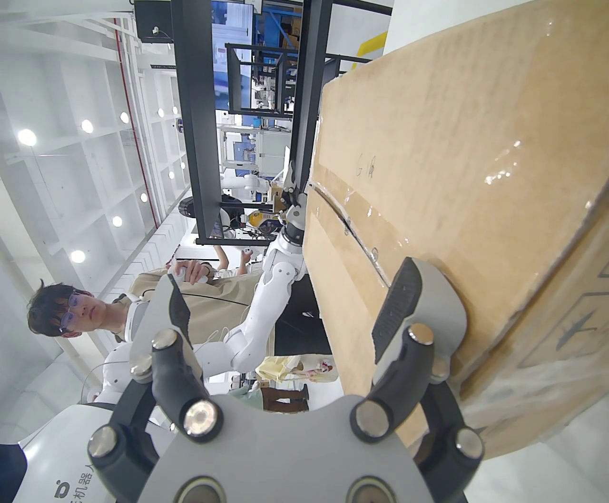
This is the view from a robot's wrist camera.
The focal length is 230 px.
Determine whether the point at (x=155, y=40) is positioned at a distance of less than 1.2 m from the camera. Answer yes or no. No
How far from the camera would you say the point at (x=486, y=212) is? Roughly 0.08 m
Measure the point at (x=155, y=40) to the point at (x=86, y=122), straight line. Roughly 1.74 m
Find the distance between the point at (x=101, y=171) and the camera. Roughly 3.63 m
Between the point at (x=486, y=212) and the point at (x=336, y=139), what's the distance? Roughly 0.17 m
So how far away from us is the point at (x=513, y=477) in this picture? Roughly 0.19 m
